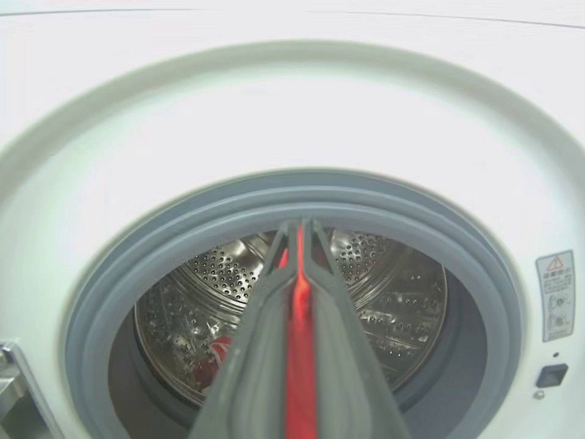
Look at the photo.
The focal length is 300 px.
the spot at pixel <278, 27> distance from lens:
0.131 meters
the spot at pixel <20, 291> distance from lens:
0.197 meters
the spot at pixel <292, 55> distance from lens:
0.140 meters
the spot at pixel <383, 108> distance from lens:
0.157 meters
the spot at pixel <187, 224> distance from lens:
0.182 meters
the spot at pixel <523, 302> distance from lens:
0.212 meters
